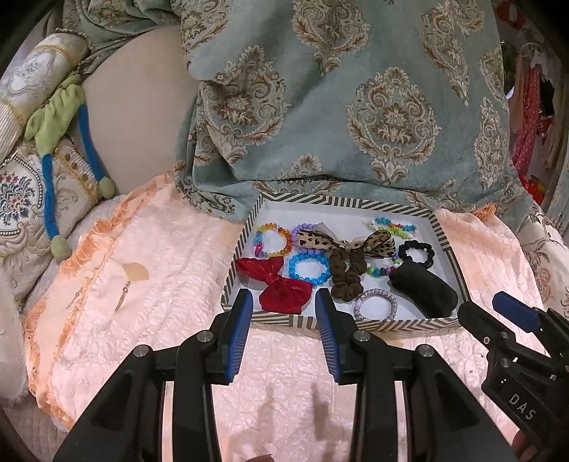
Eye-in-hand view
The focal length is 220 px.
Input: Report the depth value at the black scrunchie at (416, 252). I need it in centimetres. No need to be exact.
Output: 32cm
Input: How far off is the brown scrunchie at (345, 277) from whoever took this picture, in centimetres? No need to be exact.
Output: 27cm
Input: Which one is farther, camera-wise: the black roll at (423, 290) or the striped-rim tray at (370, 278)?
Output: The striped-rim tray
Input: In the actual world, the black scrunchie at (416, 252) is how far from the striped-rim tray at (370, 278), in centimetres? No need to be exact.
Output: 11cm
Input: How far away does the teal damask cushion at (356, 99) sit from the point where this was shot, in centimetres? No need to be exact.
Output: 35cm
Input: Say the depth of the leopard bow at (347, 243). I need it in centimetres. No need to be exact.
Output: 31cm
